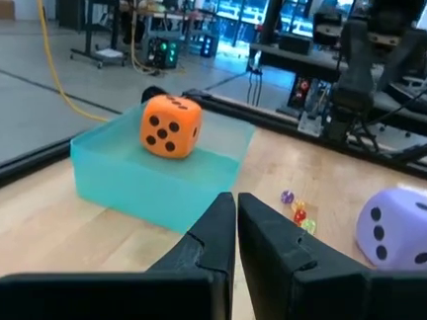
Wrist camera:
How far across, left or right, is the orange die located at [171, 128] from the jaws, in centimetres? 6.3 cm to the left
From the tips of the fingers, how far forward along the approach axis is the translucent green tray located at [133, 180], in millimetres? about 214 mm
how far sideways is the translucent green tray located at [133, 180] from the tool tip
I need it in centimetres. 8.7 cm to the left
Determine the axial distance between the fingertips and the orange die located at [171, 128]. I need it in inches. about 14.5 in
